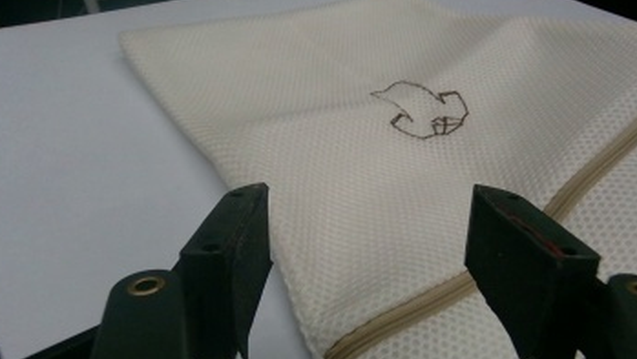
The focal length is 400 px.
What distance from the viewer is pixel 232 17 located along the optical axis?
1.284 feet

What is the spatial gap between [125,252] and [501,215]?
0.559 ft

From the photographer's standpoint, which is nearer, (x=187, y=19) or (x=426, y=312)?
(x=426, y=312)

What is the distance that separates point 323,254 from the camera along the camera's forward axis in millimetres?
190

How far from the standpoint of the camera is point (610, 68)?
0.25 meters

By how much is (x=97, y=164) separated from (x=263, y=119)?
0.10 metres

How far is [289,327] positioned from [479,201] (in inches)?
4.22

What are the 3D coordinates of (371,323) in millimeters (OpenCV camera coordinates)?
(22, 60, 163)

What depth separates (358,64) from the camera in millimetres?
327

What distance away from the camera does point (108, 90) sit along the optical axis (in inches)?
11.39

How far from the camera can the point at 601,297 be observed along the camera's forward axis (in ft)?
0.21

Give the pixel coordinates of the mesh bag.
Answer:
[453, 155]

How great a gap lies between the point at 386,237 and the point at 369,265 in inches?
0.76

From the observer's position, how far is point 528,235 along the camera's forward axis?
75mm

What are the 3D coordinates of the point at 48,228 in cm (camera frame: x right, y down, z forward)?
(-13.3, 2.4, 19.7)

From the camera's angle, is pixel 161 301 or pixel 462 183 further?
pixel 462 183

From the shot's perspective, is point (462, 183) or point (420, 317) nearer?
point (420, 317)

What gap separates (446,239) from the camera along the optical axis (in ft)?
0.65
